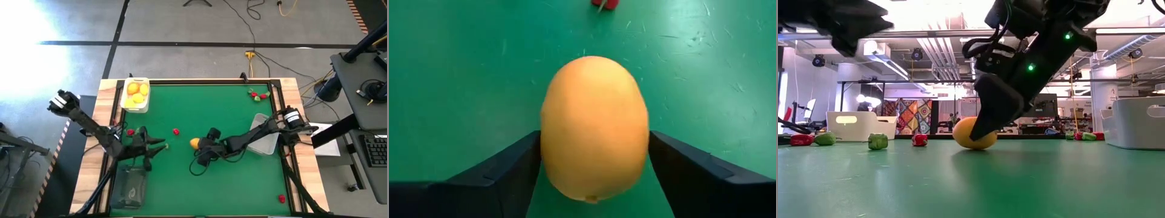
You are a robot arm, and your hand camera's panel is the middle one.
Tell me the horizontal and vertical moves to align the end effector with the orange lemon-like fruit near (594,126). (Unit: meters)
Move 0.005 m to the left and 0.019 m up to align with the orange lemon-like fruit near (594,126).
